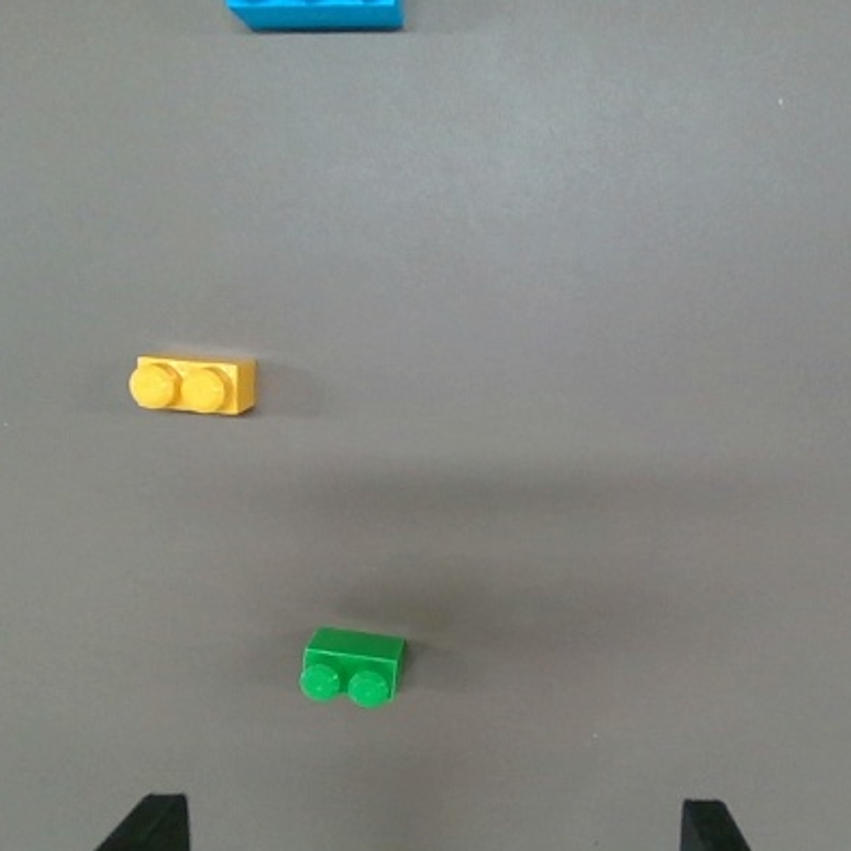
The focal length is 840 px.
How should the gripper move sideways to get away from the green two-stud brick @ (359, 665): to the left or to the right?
right

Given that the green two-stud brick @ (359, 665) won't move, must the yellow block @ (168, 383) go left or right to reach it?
right

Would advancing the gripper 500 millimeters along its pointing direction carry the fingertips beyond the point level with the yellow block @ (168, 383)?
yes

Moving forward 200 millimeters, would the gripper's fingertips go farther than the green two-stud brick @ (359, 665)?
no

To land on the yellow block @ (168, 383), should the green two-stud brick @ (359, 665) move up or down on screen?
up

